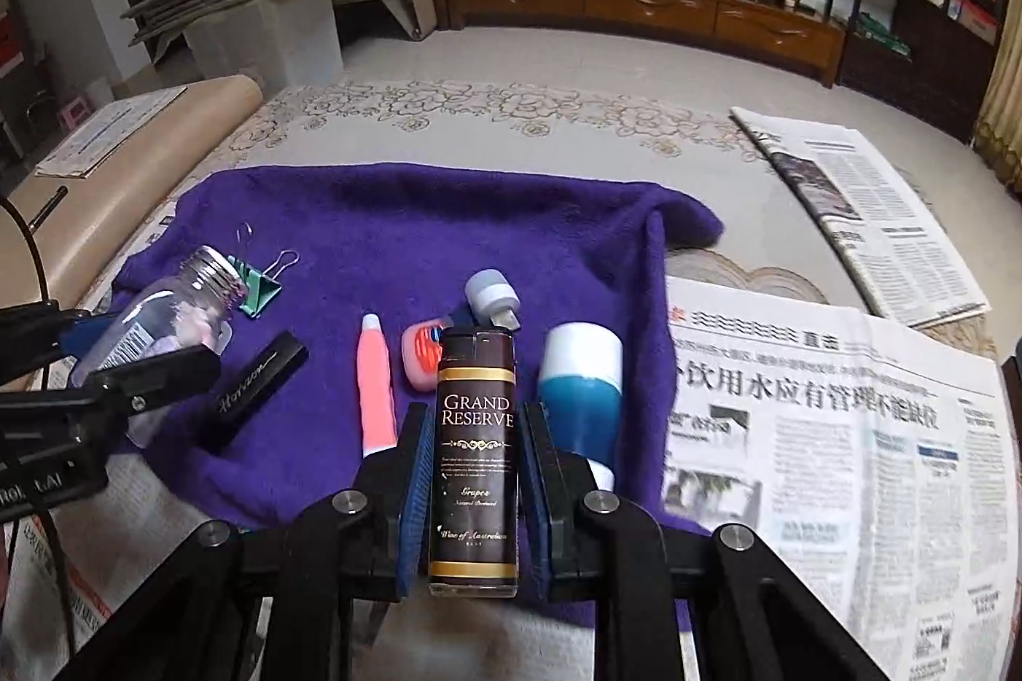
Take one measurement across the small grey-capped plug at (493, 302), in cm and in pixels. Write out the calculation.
True size ≈ 2.3 cm
Edge pixels: (473, 314), (514, 291)
Size in the image = √((514 − 473)² + (314 − 291)²) = 47 px
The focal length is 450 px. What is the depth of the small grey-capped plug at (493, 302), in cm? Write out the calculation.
Distance = focal length × true size ÷ size in the image = 450 × 2.3 ÷ 47 = 22.0 cm
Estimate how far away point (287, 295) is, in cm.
26.3
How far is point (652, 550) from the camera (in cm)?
6.4
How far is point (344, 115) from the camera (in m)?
0.425
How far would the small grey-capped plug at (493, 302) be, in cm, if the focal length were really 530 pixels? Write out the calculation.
Distance = focal length × true size ÷ size in the image = 530 × 2.3 ÷ 47 = 25.9 cm
